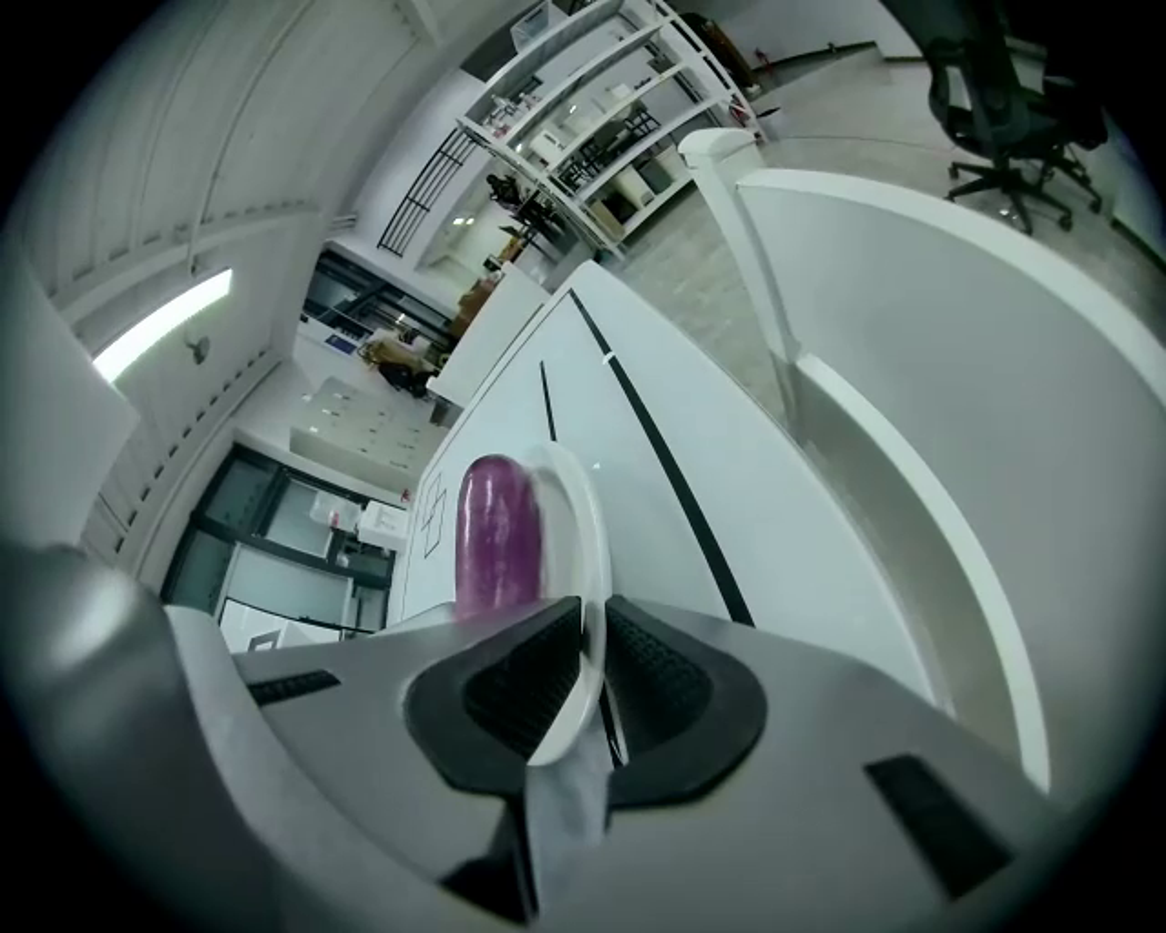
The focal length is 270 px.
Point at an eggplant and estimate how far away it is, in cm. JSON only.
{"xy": [492, 531], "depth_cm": 13.5}
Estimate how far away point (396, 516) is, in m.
2.165
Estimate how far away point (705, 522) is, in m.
0.112
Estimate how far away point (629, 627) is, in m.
0.085
